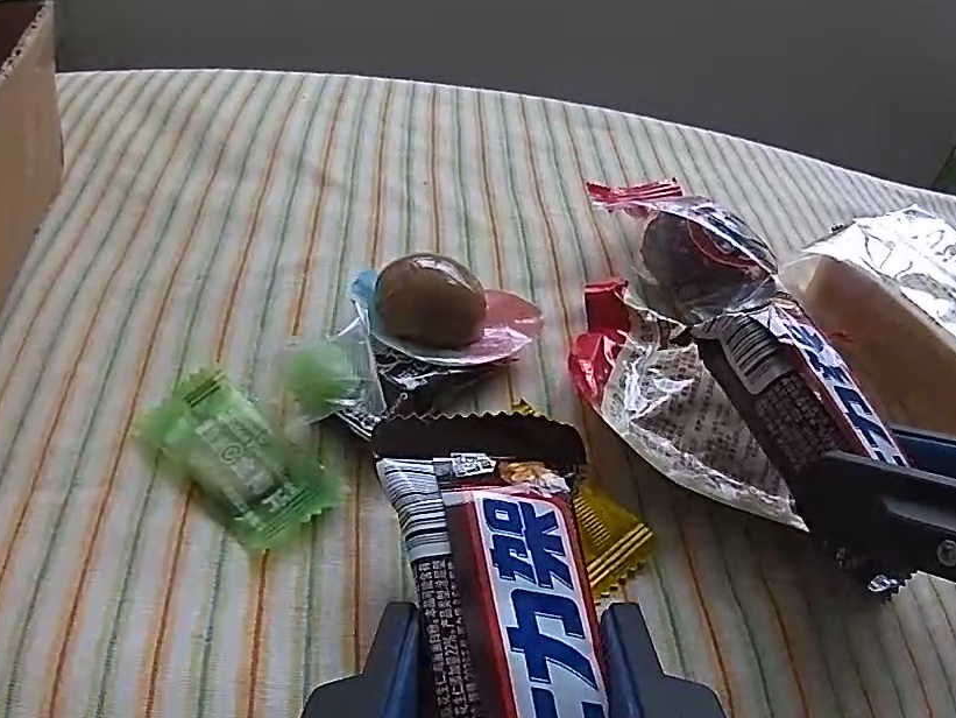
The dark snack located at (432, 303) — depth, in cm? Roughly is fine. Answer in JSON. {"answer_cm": 17}
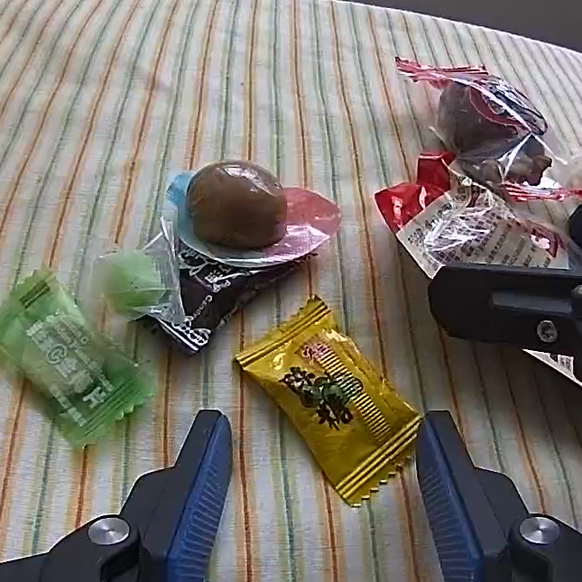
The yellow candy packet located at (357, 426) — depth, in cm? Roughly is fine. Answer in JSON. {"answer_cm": 13}
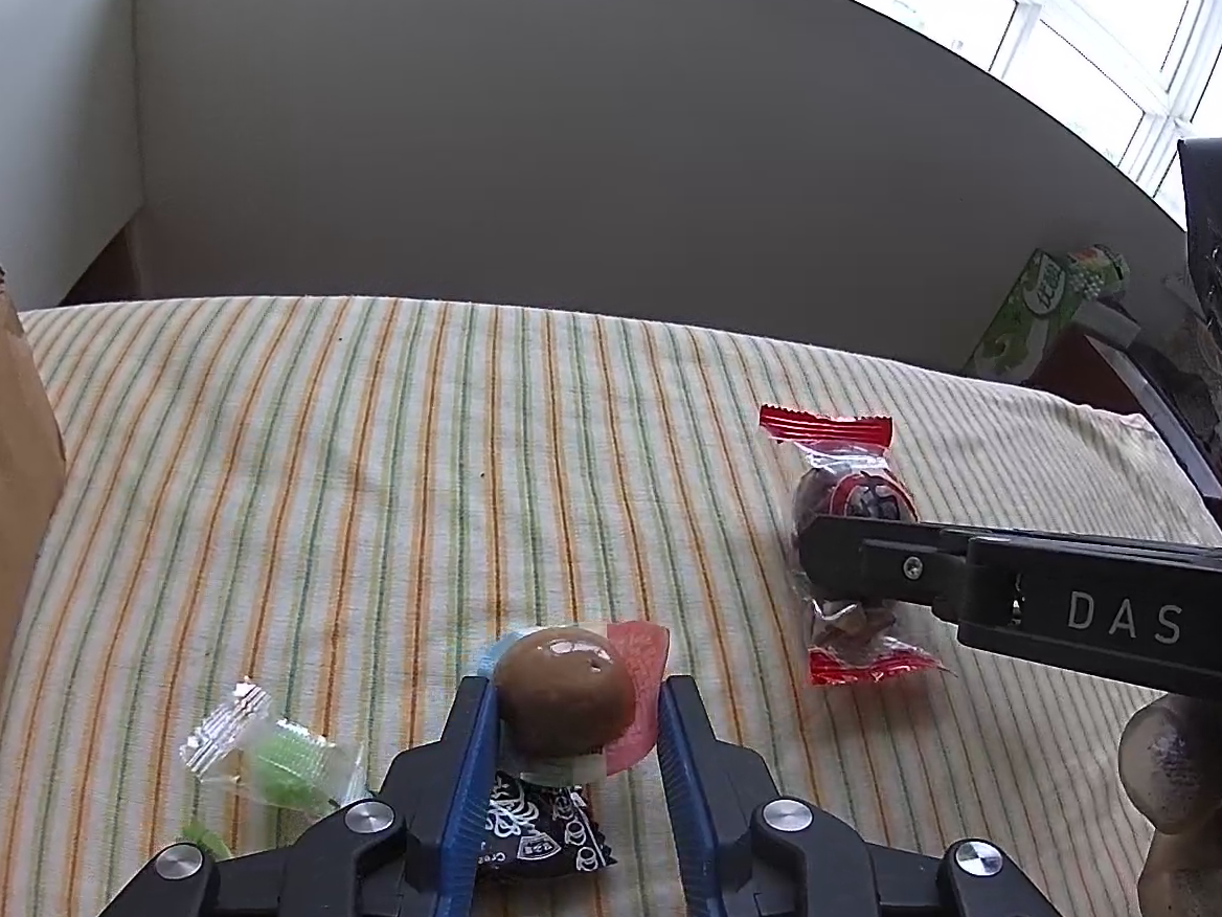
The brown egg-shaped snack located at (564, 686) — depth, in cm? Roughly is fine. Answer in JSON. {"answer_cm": 11}
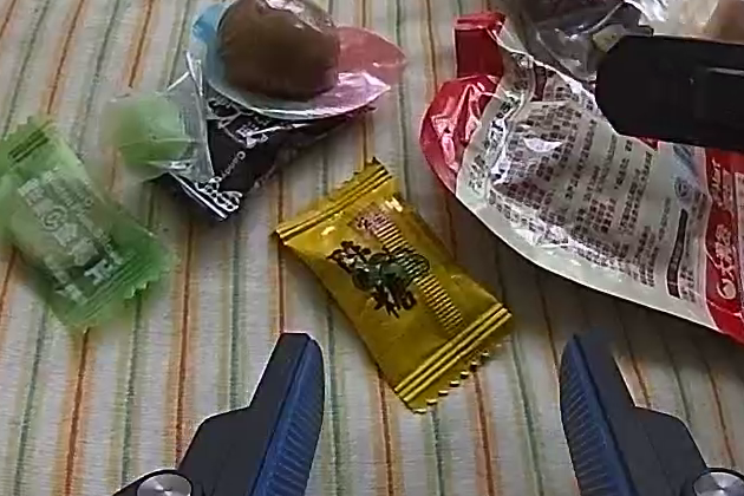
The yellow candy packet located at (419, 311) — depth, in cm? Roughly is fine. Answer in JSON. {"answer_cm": 14}
